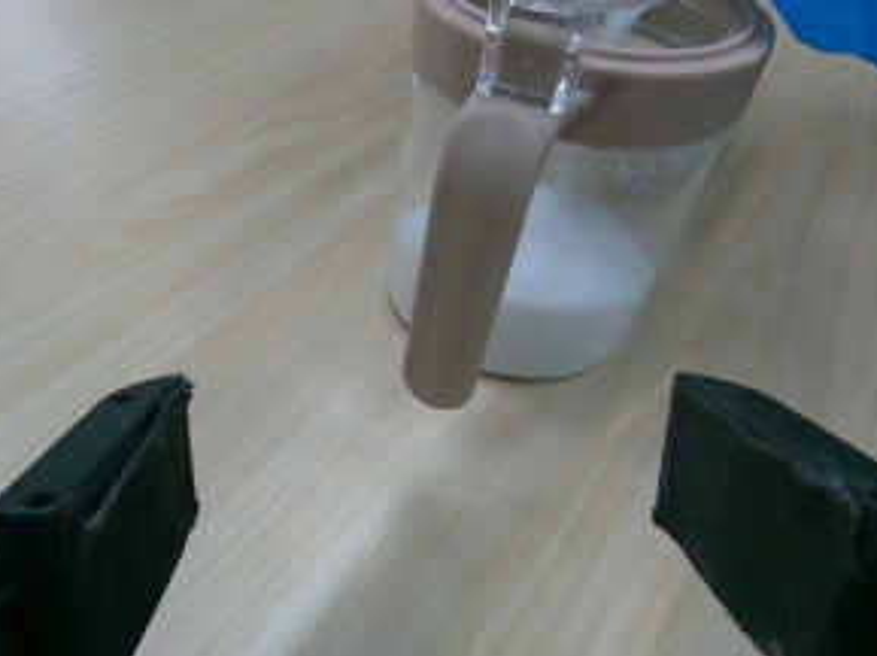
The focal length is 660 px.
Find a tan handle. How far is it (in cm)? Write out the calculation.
Position in the image: (502, 132)
Edge pixels: (429, 218), (513, 252)
Size in the image = sqrt((513 - 429)^2 + (252 - 218)^2) = 91 px
Physical size: about 1.7 cm
Distance = focal length * physical size / size in the image = 660 * 1.7 / 91 = 12.3 cm
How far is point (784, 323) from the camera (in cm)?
21.9
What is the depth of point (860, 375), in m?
0.204
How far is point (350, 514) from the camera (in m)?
0.160
